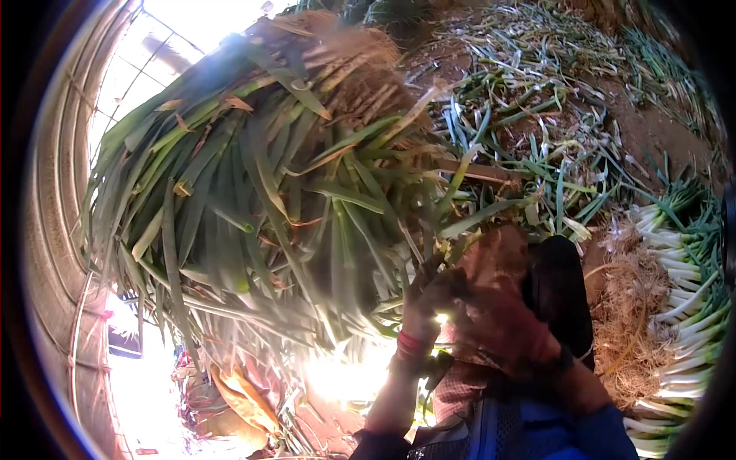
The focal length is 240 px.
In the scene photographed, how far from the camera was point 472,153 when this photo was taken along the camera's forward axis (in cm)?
67.4

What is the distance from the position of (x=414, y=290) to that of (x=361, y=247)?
192 millimetres

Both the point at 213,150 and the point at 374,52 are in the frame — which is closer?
the point at 213,150

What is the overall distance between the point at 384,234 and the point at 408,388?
33.0 centimetres

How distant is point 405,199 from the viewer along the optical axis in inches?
26.78

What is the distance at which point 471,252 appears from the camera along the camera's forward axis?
583mm

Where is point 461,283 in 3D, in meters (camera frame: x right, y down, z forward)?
(0.122, 0.079, 0.350)

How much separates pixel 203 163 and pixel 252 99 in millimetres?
246

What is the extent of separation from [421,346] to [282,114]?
1.735ft

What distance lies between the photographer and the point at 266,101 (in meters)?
0.458

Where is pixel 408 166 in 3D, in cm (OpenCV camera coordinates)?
(7.1, -19.7, 67.2)

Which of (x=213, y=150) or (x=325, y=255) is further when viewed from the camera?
(x=325, y=255)

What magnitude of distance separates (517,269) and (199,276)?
2.113 feet

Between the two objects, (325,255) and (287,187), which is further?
(325,255)

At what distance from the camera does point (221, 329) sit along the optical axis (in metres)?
0.448

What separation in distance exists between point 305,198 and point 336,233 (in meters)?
0.109

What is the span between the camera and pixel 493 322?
282 mm

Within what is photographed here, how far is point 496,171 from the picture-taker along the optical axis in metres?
0.616

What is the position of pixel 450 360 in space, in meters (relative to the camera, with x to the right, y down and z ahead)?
(0.105, 0.201, 0.321)

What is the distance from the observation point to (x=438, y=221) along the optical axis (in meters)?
0.669

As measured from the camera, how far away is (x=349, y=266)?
0.489 m
